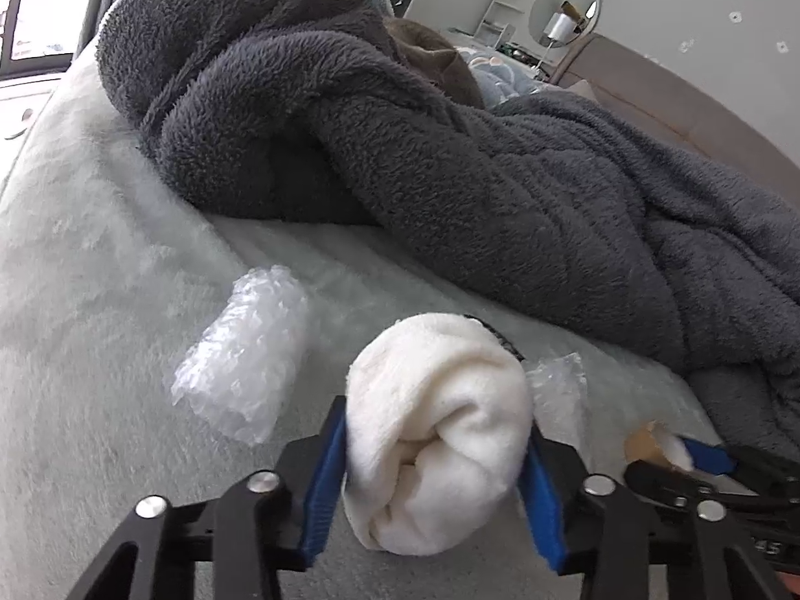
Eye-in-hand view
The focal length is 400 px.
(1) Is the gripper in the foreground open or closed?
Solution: The gripper is partly open, with its jaws on either side of a white fabric item.
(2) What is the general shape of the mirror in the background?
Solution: Round.
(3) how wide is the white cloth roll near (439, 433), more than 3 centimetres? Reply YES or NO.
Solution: YES
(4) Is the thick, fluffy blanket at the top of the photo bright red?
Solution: No, it is dark grey.
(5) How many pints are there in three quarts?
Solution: Six pints.
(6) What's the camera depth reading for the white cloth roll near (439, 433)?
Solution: 9.4 centimetres, roughly.
